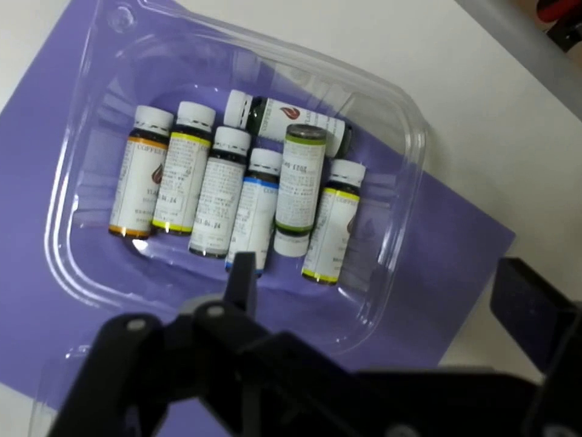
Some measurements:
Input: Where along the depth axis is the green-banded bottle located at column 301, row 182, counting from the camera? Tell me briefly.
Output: The green-banded bottle located at column 301, row 182 sits about 258 mm away.
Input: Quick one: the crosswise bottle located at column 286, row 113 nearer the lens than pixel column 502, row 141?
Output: yep
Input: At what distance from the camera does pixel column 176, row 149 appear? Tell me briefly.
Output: 262 mm.
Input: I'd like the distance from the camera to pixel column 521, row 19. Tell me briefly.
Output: Maybe 312 mm.
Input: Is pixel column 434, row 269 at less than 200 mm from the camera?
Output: nope
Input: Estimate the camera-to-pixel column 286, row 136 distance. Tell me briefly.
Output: Approximately 254 mm.
